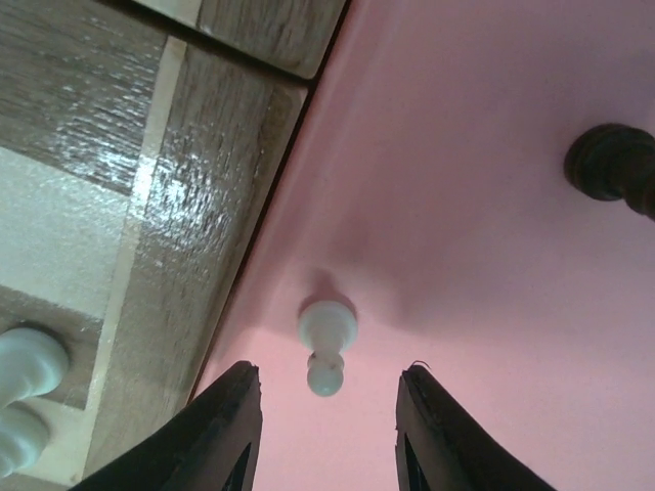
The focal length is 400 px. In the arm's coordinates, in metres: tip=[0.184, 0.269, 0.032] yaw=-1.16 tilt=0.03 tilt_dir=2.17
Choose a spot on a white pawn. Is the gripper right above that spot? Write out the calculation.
White pawn: at (325, 324)
Spot straight below the gripper: (332, 386)
Gap right in the picture ≈ -0.002 m
Gap up in the picture ≈ 0.011 m
Picture right, in the arm's axes = (cos(yaw), sin(yaw)) = (cos(-1.16), sin(-1.16)) = (0.399, -0.917)
Picture up, in the arm's axes = (-sin(yaw), cos(yaw)) = (0.917, 0.399)
Move = gap right × picture right + gap up × picture up = -0.002 × (0.399, -0.917) + 0.011 × (0.917, 0.399) = (0.009, 0.006) m
New position = tip + move = (0.184, 0.269) + (0.009, 0.006) = (0.193, 0.275) m
Distance to move = √(0.009² + 0.006²) = 0.011 m
Lined up (within 0.02 m)? 0.011 < 0.02, so yes
